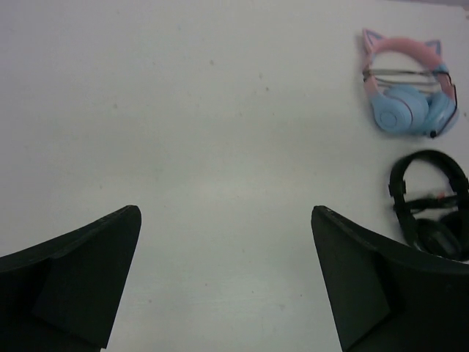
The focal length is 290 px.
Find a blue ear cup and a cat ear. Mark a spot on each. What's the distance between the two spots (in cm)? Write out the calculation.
Blue ear cup: at (404, 93), depth: about 48.4 cm
Cat ear: at (371, 38), depth: about 56.6 cm
Gap in the image plane: about 13.6 cm
Depth gap = 56.6 - 48.4 = 8.2 cm
Distance = sqrt(gap in the image plane^2 + depth gap^2) = sqrt(13.6^2 + 8.2^2) = 15.9 cm
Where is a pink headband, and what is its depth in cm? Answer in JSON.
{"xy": [427, 53], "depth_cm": 56.4}
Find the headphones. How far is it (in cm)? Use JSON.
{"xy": [403, 111], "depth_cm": 47.8}
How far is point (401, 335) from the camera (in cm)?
7.3
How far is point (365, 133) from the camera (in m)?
0.537
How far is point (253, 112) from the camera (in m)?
0.502
